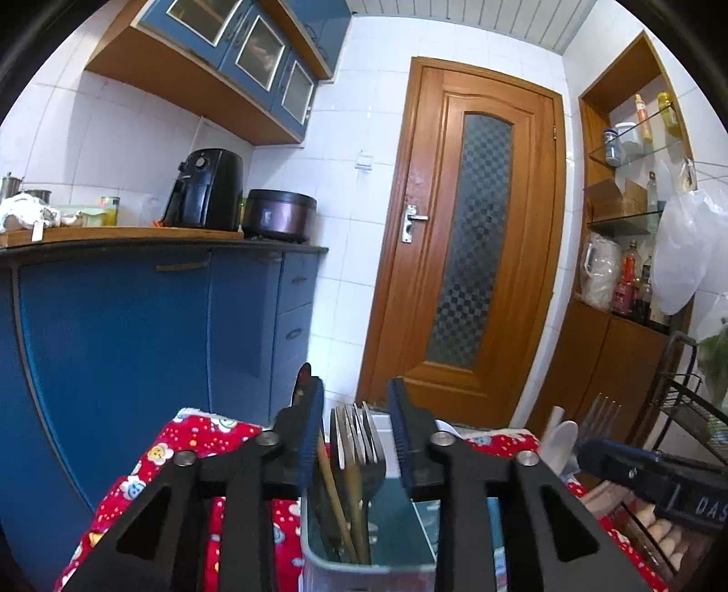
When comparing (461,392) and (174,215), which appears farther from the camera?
(461,392)

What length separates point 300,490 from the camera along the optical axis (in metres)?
0.065

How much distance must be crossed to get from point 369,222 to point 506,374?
1005 millimetres

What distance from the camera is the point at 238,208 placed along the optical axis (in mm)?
863

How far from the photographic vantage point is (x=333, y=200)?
1281 millimetres

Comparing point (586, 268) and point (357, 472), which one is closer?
point (357, 472)

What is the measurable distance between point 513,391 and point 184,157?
6.151 feet

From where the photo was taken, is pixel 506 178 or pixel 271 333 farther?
pixel 506 178

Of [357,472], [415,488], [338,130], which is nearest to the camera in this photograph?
[415,488]

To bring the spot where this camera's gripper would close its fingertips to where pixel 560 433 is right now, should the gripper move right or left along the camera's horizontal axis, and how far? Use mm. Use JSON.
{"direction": "right", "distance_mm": 144}

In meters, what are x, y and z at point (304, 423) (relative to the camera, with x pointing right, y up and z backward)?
(-0.018, -0.037, -0.088)

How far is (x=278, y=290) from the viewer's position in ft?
3.212

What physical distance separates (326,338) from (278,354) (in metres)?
0.373

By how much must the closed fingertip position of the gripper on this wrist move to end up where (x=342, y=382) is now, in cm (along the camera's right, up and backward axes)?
(-8.5, -33.6, -132.2)

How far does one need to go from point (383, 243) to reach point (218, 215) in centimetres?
74.4

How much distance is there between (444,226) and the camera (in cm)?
120.4

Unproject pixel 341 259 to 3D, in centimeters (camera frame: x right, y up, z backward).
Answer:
(-8.2, 25.0, -132.8)

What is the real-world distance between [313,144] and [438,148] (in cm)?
62.5

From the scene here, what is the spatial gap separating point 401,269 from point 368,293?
0.194 meters

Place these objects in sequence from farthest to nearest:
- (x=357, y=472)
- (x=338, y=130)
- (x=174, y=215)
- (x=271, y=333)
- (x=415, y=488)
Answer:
(x=338, y=130), (x=271, y=333), (x=174, y=215), (x=357, y=472), (x=415, y=488)

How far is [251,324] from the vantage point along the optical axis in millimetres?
835

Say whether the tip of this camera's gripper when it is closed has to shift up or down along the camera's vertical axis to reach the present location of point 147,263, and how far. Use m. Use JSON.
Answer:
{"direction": "up", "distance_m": 0.122}

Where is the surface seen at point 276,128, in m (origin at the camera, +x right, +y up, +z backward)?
(-0.372, 0.831, -1.040)

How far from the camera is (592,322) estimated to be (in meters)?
0.802

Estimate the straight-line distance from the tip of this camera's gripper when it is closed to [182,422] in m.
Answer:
0.317

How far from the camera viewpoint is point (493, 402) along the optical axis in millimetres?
1294

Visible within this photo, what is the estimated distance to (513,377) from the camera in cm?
124.8
